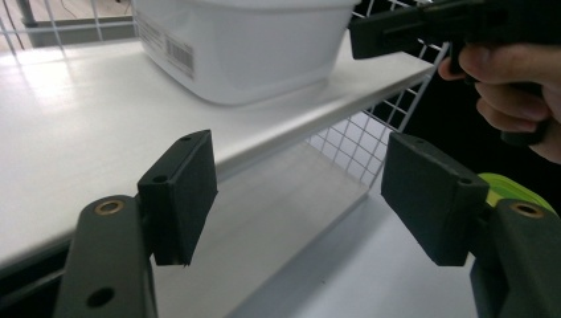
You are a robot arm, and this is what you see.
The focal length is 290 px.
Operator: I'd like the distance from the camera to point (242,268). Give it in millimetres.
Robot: About 288 mm.
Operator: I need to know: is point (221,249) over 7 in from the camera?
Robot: Yes.
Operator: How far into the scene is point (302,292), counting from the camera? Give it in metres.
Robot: About 0.297 m.
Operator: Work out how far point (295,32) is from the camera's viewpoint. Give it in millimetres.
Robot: About 170 mm.
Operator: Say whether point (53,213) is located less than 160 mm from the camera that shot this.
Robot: Yes.
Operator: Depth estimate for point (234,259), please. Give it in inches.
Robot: About 11.6 in.
